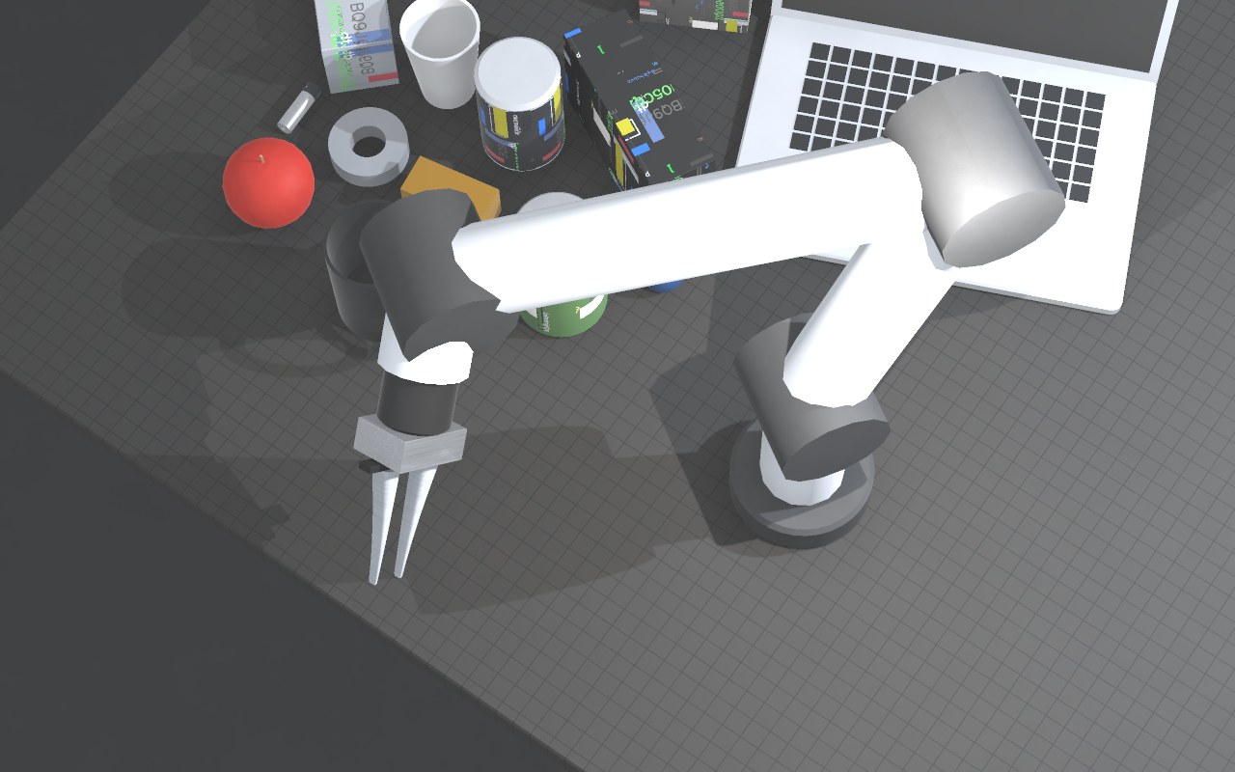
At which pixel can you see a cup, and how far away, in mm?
(442,49), 2278 mm

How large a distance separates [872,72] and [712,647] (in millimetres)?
553

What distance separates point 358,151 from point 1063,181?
620mm

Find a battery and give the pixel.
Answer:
(299, 107)

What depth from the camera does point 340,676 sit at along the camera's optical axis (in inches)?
117.51

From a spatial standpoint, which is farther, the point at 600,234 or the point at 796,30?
the point at 796,30

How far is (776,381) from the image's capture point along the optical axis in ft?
6.34

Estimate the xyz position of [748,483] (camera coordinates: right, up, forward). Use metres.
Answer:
(0.107, -0.080, 2.085)

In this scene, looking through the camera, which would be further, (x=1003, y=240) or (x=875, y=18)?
(x=875, y=18)

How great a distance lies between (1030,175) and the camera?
1.68 m

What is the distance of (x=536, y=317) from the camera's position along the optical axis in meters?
2.15

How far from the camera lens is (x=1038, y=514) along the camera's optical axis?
2.11m

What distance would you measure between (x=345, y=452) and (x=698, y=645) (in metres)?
0.34

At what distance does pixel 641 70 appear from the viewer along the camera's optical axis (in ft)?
7.12

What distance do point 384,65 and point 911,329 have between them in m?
0.64

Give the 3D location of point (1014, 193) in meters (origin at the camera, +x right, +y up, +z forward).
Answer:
(0.259, 0.125, 1.664)

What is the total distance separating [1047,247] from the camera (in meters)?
2.20

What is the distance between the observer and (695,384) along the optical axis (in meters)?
2.16

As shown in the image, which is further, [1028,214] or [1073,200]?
[1073,200]
